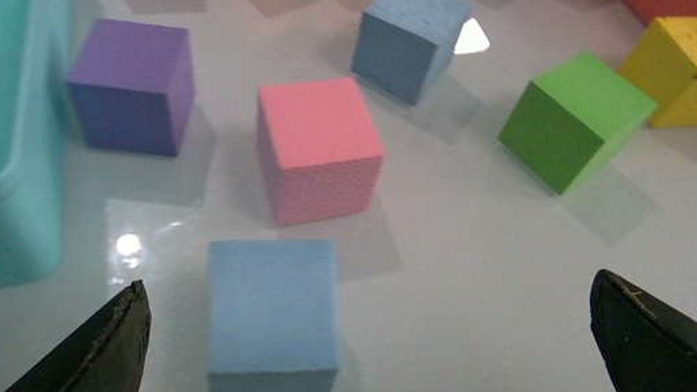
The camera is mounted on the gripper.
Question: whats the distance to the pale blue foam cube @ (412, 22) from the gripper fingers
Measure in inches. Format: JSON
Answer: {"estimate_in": 12}

